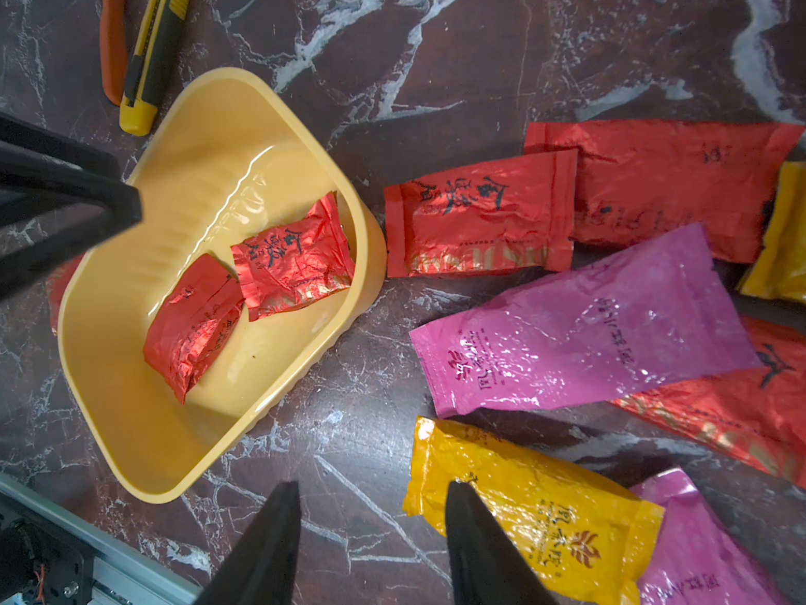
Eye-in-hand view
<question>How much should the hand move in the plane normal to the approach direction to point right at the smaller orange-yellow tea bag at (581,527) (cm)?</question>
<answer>right 9.7, down 7.2</answer>
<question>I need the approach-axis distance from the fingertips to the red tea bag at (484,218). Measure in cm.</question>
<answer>11.9</answer>
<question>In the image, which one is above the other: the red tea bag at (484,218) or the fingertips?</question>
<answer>the red tea bag at (484,218)</answer>
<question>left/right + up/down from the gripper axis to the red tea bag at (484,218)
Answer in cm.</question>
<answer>right 5.8, up 4.2</answer>
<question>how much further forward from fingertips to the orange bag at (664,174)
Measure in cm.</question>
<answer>9.9</answer>
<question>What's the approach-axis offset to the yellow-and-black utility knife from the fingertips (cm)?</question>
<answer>27.2</answer>
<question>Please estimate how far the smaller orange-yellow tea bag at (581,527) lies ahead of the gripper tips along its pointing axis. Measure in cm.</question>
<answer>3.9</answer>
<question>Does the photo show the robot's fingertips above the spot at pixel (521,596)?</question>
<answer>yes</answer>
